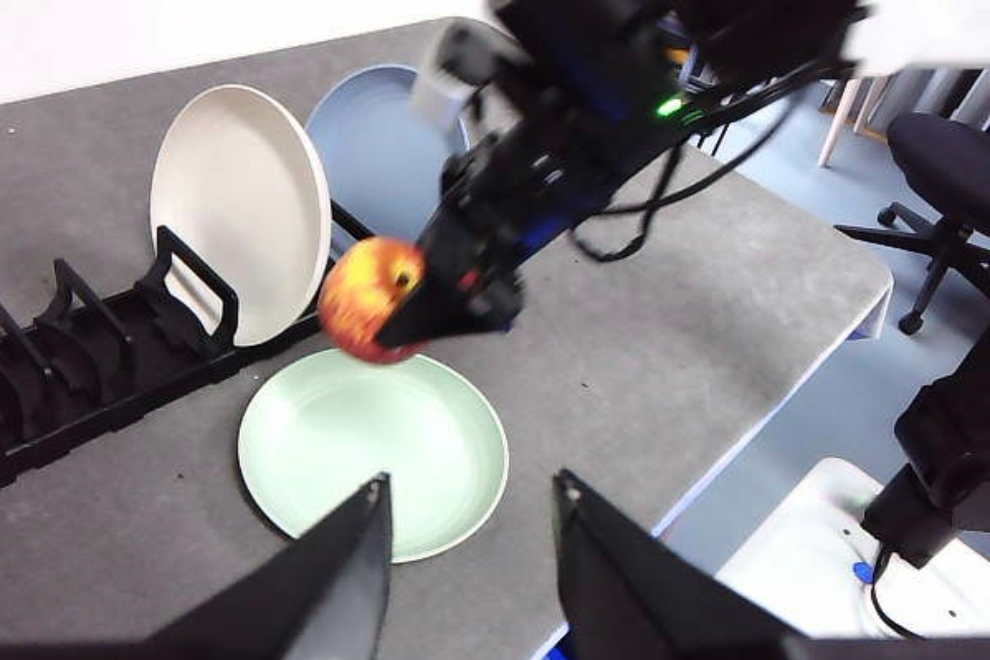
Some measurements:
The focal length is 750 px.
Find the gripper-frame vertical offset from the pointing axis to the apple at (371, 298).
5.3 cm down

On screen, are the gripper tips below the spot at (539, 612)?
no

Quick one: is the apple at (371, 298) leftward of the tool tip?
yes

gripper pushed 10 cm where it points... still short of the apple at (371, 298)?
yes

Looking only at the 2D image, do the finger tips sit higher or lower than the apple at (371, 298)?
lower

